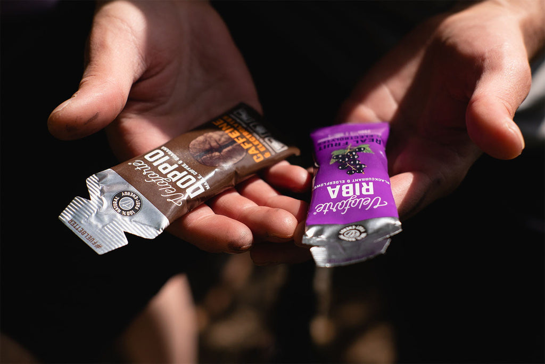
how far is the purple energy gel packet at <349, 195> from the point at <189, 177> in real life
8.5 cm
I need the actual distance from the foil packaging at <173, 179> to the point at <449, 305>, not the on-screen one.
23.7 cm
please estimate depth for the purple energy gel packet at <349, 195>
26.4 cm
